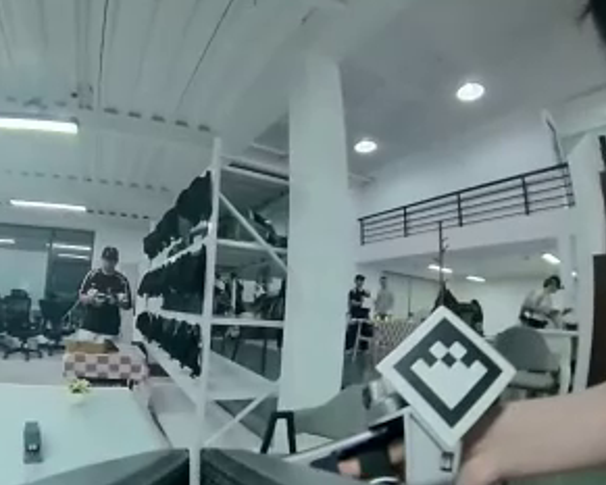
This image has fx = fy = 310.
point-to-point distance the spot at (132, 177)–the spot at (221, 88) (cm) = 237
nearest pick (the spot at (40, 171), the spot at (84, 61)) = spot at (84, 61)
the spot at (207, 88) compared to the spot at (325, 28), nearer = spot at (325, 28)
